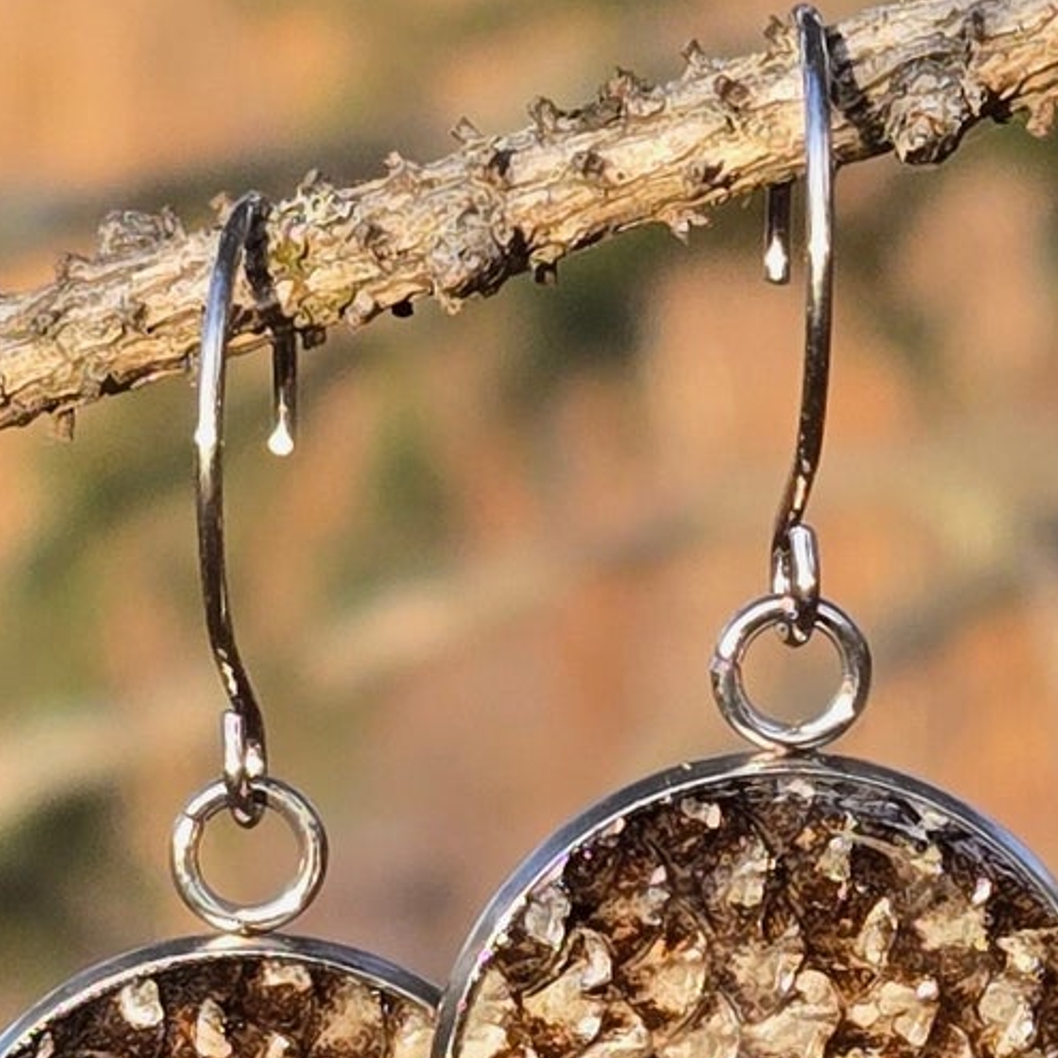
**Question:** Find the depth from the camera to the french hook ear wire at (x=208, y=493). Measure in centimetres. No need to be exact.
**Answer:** 14

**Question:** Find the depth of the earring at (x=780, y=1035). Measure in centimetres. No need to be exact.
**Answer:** 15

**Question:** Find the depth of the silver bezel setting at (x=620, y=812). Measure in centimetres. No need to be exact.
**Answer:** 15

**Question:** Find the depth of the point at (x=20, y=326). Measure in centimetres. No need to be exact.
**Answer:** 12

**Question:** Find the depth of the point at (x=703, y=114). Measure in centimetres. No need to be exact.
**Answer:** 13

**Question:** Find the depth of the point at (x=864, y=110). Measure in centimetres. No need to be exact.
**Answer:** 13

